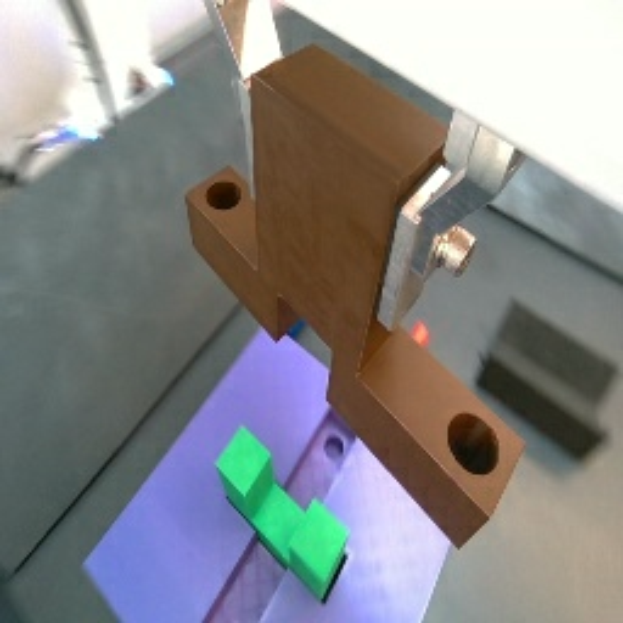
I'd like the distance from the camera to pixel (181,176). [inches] Approximately 17.4 inches.
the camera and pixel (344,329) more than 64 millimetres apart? Yes.
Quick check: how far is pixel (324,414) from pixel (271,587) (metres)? It comes to 0.119 metres.
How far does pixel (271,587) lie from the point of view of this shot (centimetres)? I'd say 31.2 centimetres.
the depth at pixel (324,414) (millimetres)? The camera is 363 millimetres from pixel (324,414).
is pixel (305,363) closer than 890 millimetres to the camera Yes.
